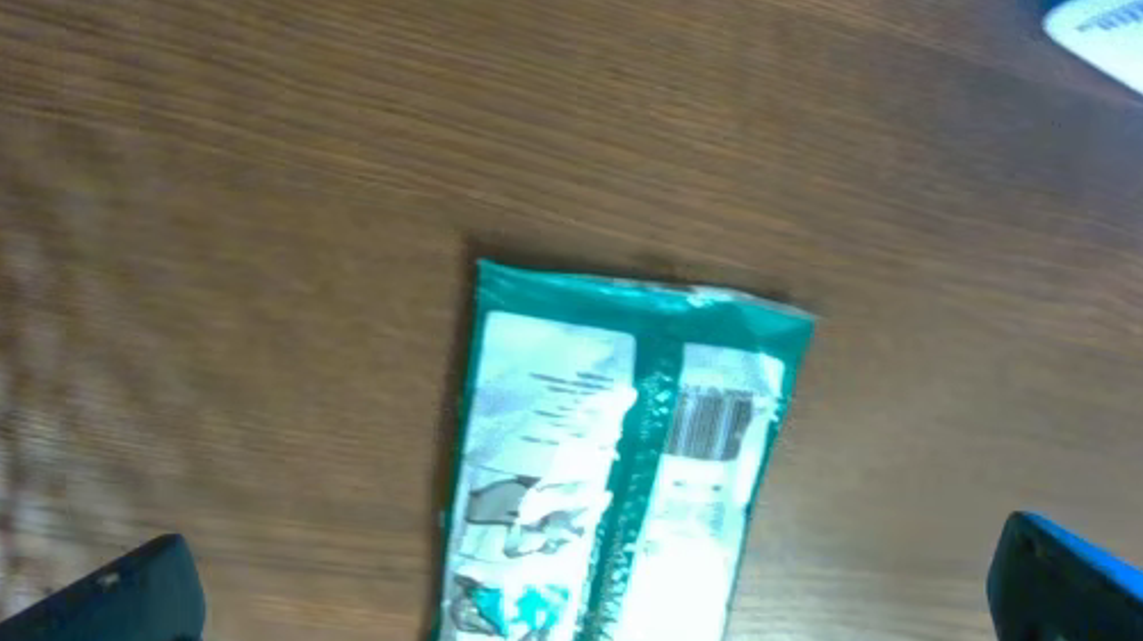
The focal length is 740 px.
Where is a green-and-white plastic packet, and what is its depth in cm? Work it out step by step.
Position in the image: (630, 377)
Edges: (455, 486), (744, 533)
Apparent span = sqrt((744 - 455)^2 + (533 - 486)^2) = 293 px
Real span ≈ 12.7 cm
Depth = focal length * real span / apparent span = 740 * 12.7 / 293 = 32.1 cm
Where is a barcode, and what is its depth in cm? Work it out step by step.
Position in the image: (717, 411)
Edges: (704, 460), (716, 388)
Apparent span = sqrt((716 - 704)^2 + (460 - 388)^2) = 73 px
Real span ≈ 3.1 cm
Depth = focal length * real span / apparent span = 740 * 3.1 / 73 = 31.4 cm
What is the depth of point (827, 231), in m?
0.32
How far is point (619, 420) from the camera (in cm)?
29.8
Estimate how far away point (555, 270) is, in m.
0.30
